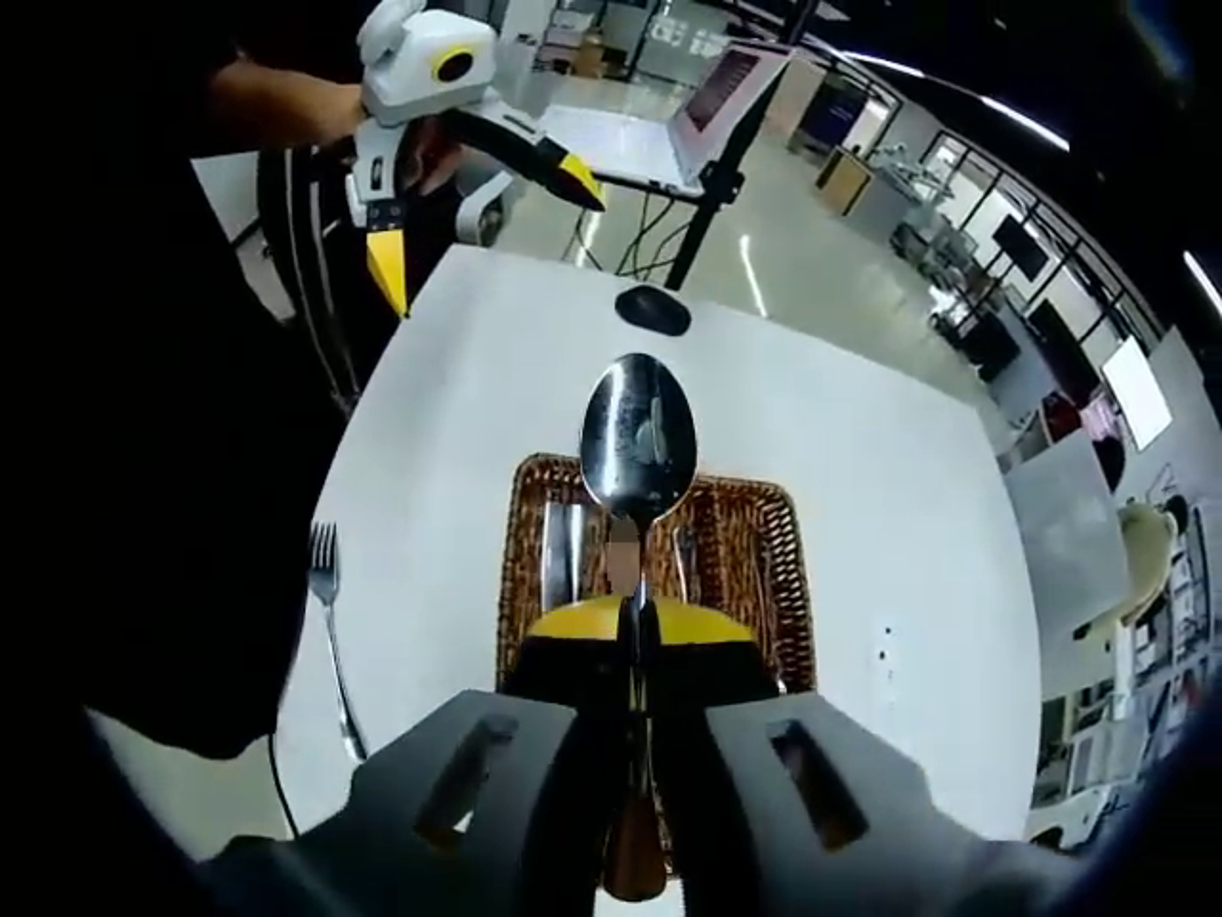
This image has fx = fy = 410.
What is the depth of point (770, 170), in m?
4.304
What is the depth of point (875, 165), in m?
3.907
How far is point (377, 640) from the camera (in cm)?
23.5
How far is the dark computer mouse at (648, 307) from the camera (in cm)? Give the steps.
Real span ≈ 10.1 cm
Opposite edges: (617, 297), (689, 321)
Span in the image = √((689 − 617)² + (321 − 297)²) = 76 px
Depth = focal length × real span ÷ span in the image = 410 × 10.1 ÷ 76 = 54.5 cm
